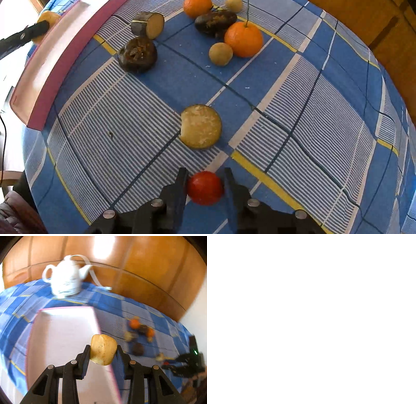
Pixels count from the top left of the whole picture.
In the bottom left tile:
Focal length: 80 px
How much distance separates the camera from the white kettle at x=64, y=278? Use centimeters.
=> Roughly 25.2 cm from the viewpoint.
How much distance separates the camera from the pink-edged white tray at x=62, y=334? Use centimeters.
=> Roughly 19.9 cm from the viewpoint.
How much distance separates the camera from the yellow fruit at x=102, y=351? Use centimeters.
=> Roughly 10.0 cm from the viewpoint.
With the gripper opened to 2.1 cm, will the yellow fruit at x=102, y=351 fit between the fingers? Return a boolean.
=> False
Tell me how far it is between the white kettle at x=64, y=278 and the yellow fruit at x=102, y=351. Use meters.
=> ~0.311 m
